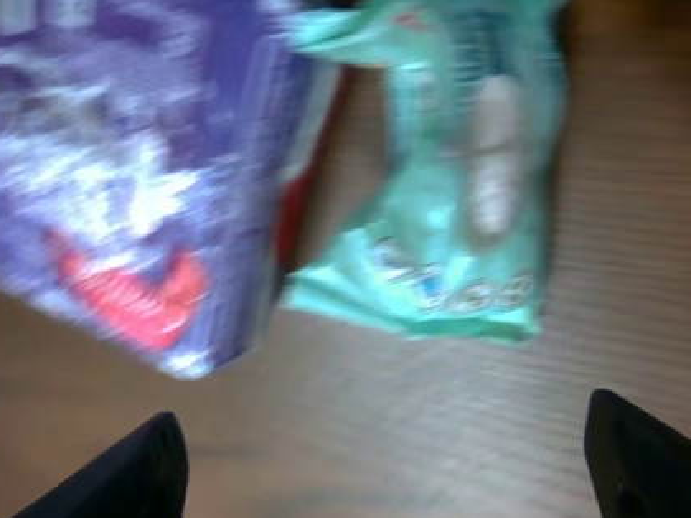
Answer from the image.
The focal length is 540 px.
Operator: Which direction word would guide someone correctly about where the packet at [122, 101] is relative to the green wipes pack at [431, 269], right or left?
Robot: left
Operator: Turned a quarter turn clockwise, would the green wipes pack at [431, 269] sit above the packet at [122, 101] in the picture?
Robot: no
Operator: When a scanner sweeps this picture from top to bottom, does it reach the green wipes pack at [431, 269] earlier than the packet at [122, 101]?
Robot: no
